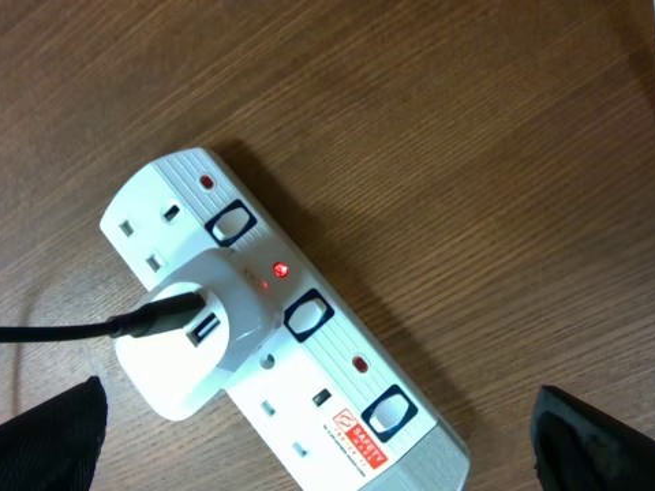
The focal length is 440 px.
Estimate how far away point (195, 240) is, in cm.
20.3
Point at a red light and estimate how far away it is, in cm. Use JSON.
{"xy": [279, 268], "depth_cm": 19.9}
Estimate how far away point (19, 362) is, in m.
0.262
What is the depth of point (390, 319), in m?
0.208
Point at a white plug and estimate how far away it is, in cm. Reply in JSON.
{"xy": [182, 362], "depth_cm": 16.9}
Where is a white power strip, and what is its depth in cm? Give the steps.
Position in the image: (355, 431)
Edges: (227, 390), (339, 296)
Apparent size = √((339 - 227)² + (390 - 296)²) = 146 px
Real size ≈ 6.7 cm
Depth = focal length · real size / apparent size = 440 · 6.7 / 146 = 20.2 cm
